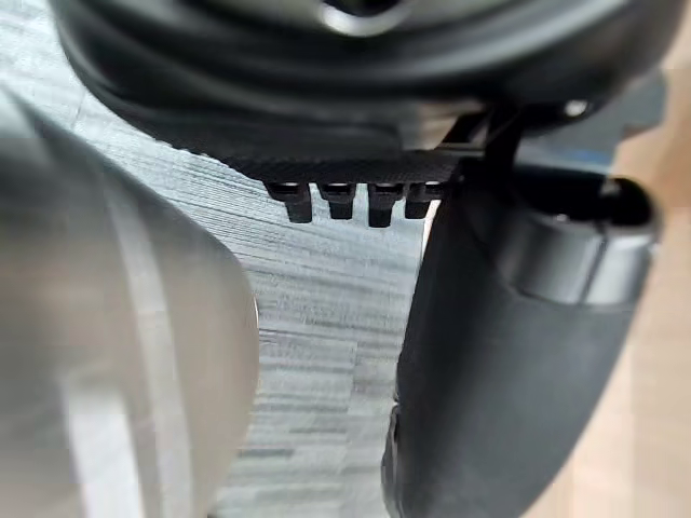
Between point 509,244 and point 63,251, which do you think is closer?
point 509,244

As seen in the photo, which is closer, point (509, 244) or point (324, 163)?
point (509, 244)

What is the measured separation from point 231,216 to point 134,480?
0.498 metres

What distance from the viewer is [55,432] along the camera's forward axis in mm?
70

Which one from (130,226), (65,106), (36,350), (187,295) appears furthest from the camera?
(65,106)

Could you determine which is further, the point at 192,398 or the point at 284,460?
the point at 284,460

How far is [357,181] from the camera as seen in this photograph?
0.288ft

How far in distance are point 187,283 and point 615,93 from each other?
13.8 cm

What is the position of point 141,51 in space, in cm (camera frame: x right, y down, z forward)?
(-2.8, -2.9, 4.2)

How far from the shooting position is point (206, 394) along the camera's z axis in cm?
13.8

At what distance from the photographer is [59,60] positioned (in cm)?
47.2

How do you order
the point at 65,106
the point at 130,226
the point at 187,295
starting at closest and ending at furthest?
the point at 130,226 → the point at 187,295 → the point at 65,106

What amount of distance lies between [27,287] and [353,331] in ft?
1.810

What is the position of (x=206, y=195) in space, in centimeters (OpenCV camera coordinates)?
(-25.0, -12.9, 53.2)

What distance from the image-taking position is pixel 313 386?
0.569 metres

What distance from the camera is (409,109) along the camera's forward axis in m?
0.049

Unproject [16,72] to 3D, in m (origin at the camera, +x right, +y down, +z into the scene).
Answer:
(-0.493, -0.290, 0.449)

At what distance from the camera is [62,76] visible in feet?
1.547

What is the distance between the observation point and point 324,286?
23.33 inches

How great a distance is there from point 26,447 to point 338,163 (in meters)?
0.088

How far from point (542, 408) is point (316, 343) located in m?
0.545

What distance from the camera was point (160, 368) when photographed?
0.370ft

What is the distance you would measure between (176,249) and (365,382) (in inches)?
20.89
